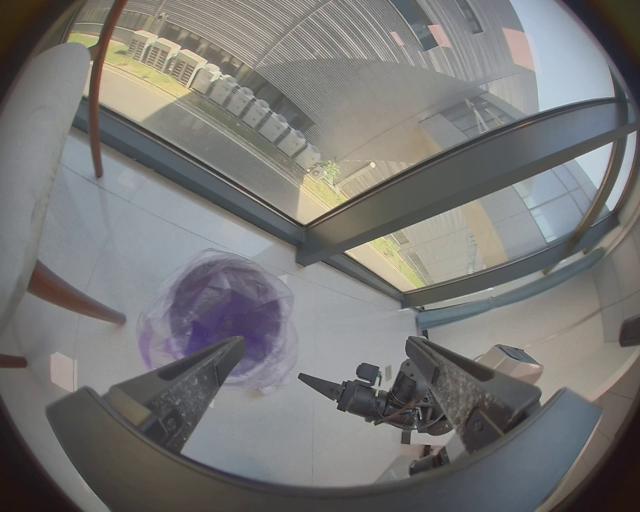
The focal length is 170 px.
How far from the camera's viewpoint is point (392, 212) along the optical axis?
468 mm

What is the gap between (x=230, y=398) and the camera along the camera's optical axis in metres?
0.373

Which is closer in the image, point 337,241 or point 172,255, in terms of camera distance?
point 172,255

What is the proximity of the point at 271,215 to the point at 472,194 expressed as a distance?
0.662m

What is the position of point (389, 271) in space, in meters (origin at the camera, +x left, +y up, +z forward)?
(-0.496, -0.102, 1.170)

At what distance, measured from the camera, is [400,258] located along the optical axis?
1.011m

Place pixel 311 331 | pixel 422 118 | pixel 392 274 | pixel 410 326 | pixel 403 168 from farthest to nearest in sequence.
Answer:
pixel 410 326 → pixel 392 274 → pixel 311 331 → pixel 403 168 → pixel 422 118

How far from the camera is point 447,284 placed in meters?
1.324

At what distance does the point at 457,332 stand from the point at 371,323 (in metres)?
1.601

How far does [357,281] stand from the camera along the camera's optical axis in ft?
3.565

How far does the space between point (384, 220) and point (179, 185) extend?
0.653m

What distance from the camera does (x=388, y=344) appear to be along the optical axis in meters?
1.178

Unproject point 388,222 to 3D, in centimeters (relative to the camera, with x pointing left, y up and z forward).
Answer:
(-19.9, 9.9, 47.1)

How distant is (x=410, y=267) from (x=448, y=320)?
1.267m

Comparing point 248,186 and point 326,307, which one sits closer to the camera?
point 248,186

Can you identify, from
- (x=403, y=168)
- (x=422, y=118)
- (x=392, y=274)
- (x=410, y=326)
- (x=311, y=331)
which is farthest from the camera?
(x=410, y=326)

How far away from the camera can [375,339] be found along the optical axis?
3.448ft

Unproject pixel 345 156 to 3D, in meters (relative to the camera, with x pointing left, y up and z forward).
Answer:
(-0.080, 0.304, 0.480)

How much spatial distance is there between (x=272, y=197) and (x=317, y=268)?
1.287 ft

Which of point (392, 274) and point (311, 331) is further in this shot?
point (392, 274)

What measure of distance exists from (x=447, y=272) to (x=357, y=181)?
1167 millimetres

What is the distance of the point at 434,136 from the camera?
379 mm

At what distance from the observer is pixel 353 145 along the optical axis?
1.468 ft
